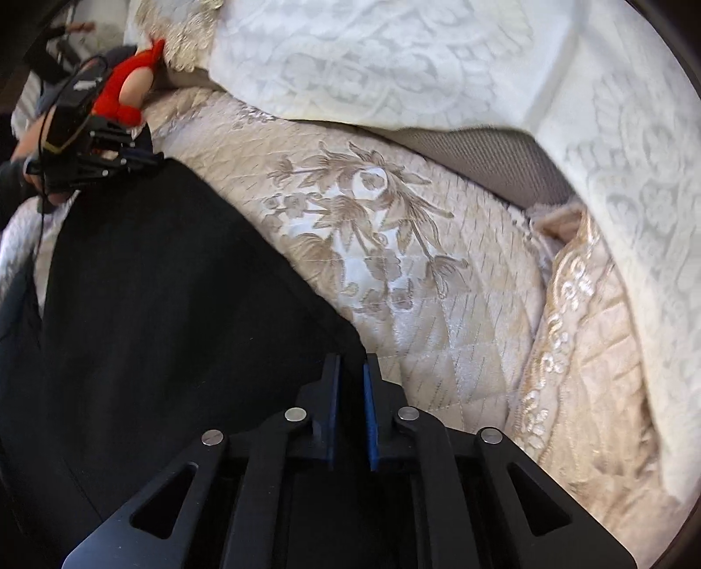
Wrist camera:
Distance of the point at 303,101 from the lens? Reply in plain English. The camera is separated from the point at 303,101 by 8.6 in.
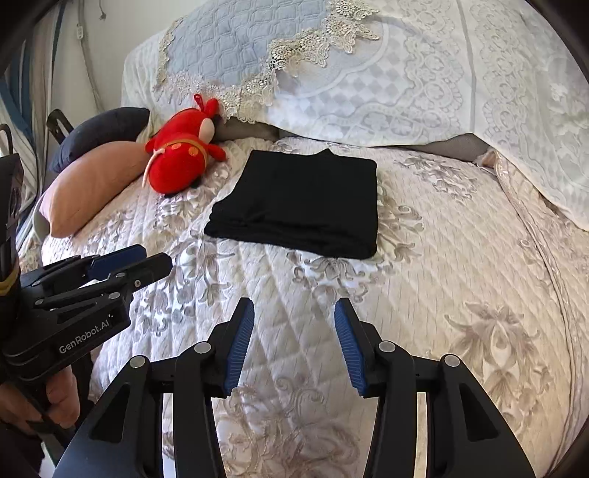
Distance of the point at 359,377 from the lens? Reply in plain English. The camera is separated from the point at 359,377 by 2.8 in.
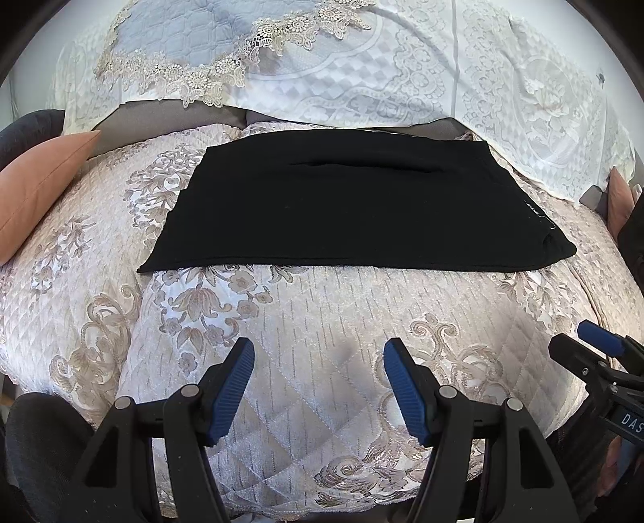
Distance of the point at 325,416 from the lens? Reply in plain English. The camera is separated from the point at 325,416 by 5.3 in.
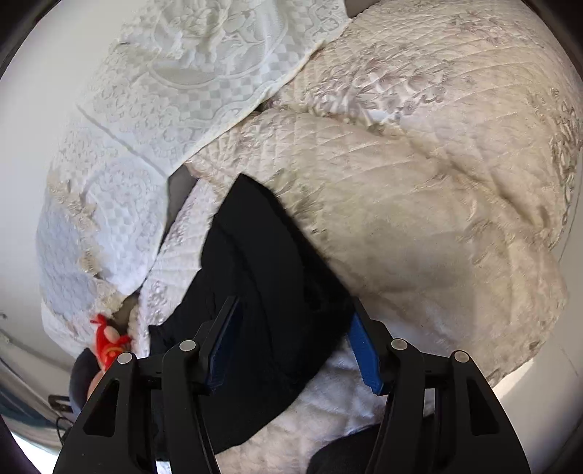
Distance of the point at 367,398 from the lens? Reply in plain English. The camera is separated from the point at 367,398 by 3.9 in.
